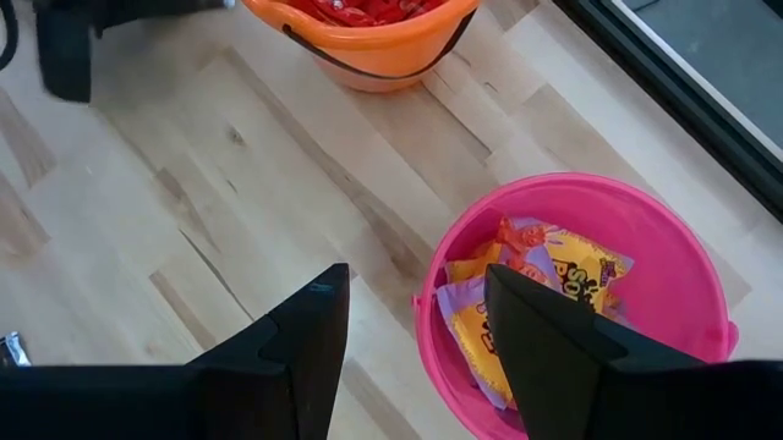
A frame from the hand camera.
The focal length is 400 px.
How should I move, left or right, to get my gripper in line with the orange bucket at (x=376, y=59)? left
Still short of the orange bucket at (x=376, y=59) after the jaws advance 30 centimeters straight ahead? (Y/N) N
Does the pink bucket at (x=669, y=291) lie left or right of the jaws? right
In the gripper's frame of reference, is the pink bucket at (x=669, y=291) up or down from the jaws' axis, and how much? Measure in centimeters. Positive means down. 5.8
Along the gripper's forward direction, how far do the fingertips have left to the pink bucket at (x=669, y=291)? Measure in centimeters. 9.2
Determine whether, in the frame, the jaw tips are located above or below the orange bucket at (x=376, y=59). below
